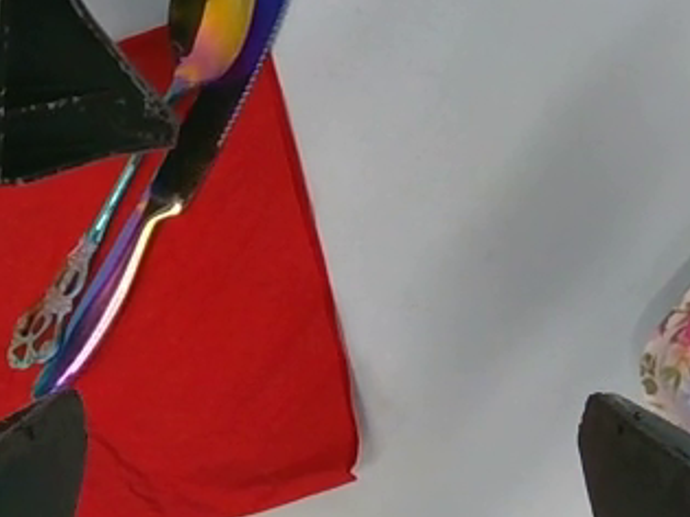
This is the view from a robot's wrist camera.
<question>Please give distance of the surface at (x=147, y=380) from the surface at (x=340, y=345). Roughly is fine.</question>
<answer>Around 8 cm.</answer>
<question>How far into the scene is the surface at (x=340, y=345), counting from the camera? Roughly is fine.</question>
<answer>Its depth is about 33 cm.</answer>
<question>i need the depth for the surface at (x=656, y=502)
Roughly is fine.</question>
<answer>Its depth is about 11 cm.</answer>
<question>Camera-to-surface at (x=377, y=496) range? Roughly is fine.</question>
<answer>The surface at (x=377, y=496) sits about 33 cm away.</answer>
